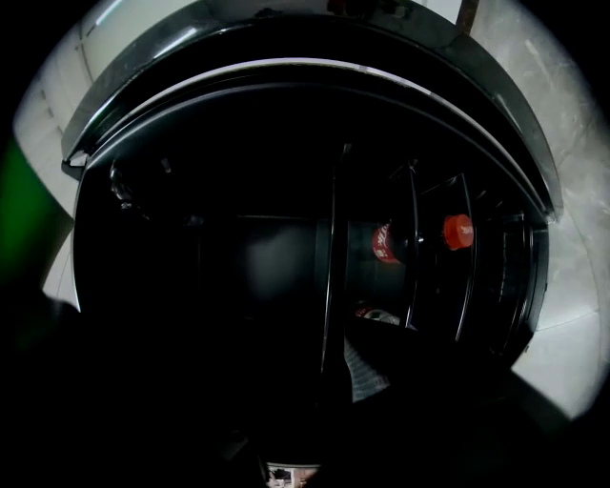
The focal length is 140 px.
The estimated depth of the surface at (321, 253) from the camera is 347 mm.
The estimated depth of the surface at (379, 237) from the camera is 186 mm.
The estimated depth of the surface at (275, 267) from the camera is 363 mm.
The estimated depth of the surface at (358, 241) from the camera is 329 mm.
The estimated depth of the surface at (376, 223) from the camera is 328 mm.
